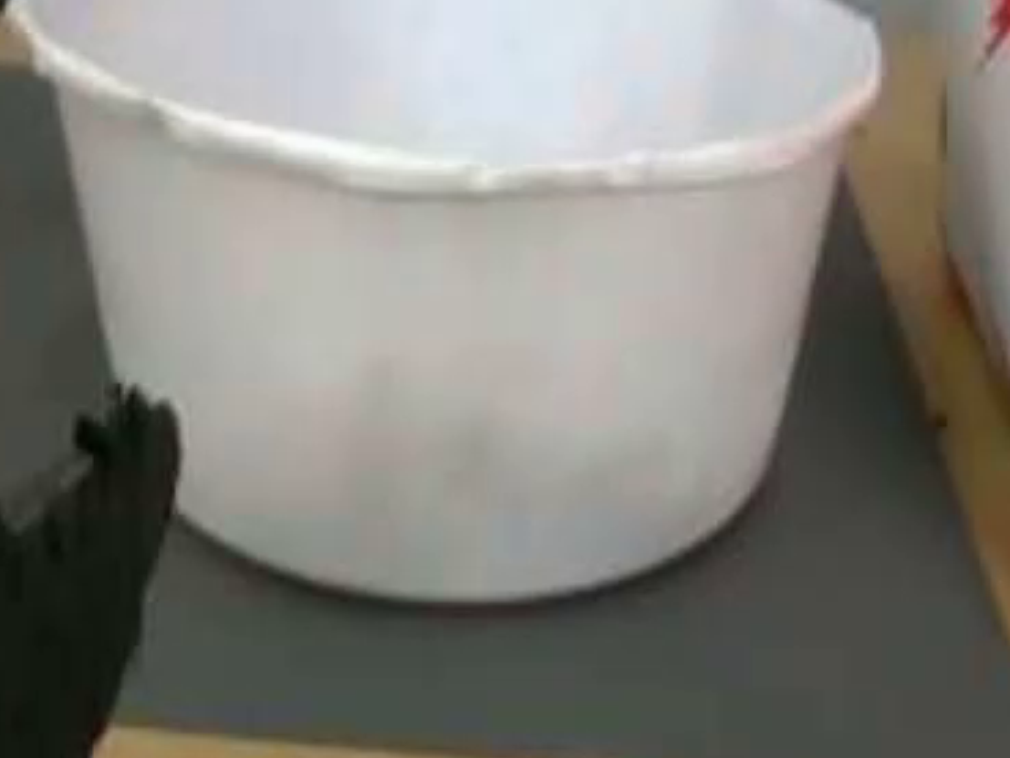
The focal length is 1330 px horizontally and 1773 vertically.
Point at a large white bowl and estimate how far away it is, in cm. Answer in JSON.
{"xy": [567, 307], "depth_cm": 27.5}
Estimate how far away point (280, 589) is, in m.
0.320
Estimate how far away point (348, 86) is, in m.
0.440
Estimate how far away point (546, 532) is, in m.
0.304
